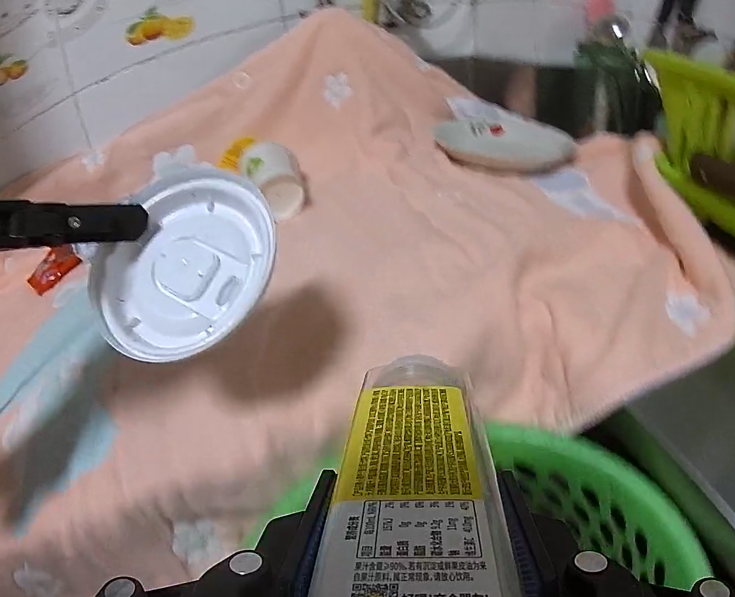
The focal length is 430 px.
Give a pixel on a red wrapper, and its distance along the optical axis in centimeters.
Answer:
(53, 267), 47.6 centimeters

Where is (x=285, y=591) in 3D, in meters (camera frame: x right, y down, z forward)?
(-0.017, 0.052, 0.065)

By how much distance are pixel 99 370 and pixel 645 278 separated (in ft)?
1.410

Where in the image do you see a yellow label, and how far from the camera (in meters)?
(411, 443), 0.105 meters

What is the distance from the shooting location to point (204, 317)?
17.7 cm

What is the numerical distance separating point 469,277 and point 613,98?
0.448 m

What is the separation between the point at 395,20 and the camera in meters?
0.590

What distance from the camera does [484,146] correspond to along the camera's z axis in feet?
1.755

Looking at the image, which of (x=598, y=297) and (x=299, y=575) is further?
(x=598, y=297)

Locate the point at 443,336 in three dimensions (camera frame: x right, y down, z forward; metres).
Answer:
(0.046, 0.023, 0.256)

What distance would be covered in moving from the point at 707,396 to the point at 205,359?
0.330m

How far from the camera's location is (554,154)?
48.9cm

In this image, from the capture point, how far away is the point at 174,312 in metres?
0.178

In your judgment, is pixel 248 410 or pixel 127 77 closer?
pixel 248 410

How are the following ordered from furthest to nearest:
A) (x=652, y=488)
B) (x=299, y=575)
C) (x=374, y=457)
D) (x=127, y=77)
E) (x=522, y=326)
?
(x=127, y=77)
(x=522, y=326)
(x=652, y=488)
(x=374, y=457)
(x=299, y=575)

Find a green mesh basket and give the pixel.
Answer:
(612, 500)

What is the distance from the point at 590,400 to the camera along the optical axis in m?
0.224

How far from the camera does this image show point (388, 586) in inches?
2.53

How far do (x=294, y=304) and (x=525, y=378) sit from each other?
17.0cm

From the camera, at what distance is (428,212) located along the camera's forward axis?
0.395 meters
